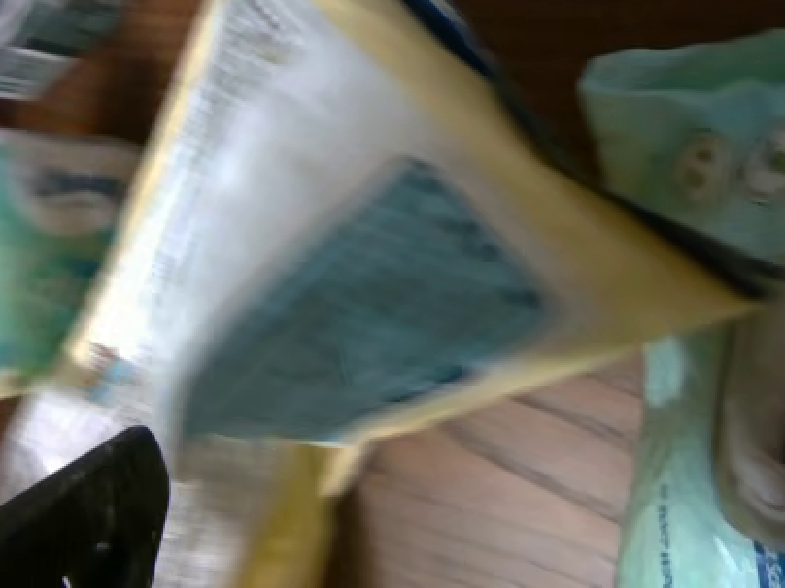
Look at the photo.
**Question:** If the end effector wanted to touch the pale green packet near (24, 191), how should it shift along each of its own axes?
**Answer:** The fingertips need to go 11.7 cm to the left, 1.2 cm up and 8.5 cm forward.

